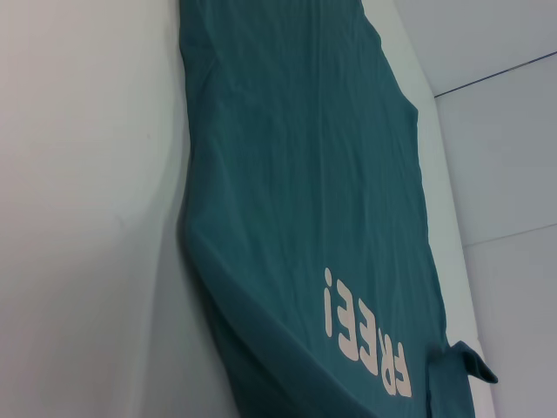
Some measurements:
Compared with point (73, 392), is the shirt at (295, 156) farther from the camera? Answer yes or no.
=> Yes
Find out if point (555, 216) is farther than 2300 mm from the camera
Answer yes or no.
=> No
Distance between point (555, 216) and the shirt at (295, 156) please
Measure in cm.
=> ~75.3 cm
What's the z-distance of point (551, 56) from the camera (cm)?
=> ~109.6 cm
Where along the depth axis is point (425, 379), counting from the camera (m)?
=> ~0.520 m
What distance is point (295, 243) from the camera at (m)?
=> ~0.330 m
